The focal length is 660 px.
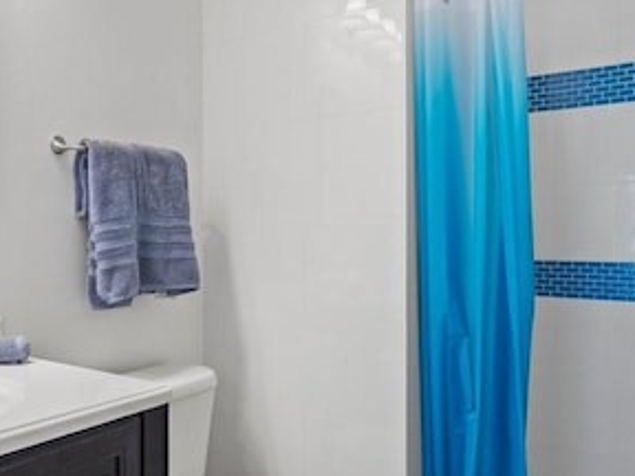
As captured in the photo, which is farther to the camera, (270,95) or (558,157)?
(558,157)

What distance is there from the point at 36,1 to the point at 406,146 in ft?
3.46

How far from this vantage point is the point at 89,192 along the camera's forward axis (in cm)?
162

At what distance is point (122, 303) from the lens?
65.1 inches

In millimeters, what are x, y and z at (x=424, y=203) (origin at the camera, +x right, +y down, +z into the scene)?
(272, -93, 1918)

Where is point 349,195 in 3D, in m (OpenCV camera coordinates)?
(0.08, -0.12, 1.97)

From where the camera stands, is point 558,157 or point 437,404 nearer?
point 437,404

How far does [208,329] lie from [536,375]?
1.37 metres

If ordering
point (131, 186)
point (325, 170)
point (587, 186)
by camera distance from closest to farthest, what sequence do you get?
point (131, 186) → point (325, 170) → point (587, 186)

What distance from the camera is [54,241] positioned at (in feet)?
5.29

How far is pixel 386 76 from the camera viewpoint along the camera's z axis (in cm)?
191

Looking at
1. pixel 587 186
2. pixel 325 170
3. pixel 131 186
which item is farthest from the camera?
pixel 587 186

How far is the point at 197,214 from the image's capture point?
2.18 metres

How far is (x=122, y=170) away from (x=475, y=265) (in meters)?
0.97

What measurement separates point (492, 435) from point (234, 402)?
2.54ft

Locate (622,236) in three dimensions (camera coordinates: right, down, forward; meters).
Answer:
(1.07, 0.00, 2.71)

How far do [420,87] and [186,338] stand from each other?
104cm

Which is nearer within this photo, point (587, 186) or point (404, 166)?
point (404, 166)

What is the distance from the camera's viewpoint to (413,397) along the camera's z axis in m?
1.92

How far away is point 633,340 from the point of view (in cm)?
269

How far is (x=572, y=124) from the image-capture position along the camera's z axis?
2.80 meters

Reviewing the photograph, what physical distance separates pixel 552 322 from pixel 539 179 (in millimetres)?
561

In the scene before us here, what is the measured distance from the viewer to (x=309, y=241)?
2.04m
